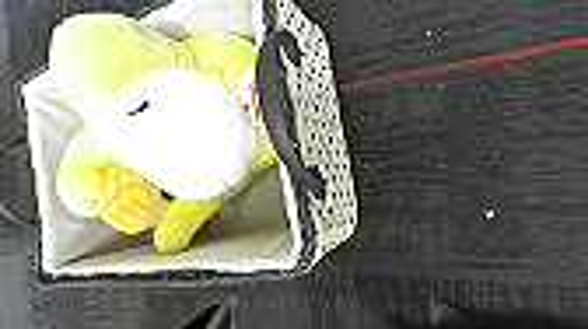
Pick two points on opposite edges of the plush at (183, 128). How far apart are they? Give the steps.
Actual size: about 19.3 cm
Edge pixels: (79, 135), (250, 125)
Size in pixels = sqrt((250 - 79)^2 + (135 - 125)^2) = 171 px
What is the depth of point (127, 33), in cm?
26.1
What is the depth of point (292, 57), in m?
0.292
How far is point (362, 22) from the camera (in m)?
0.394
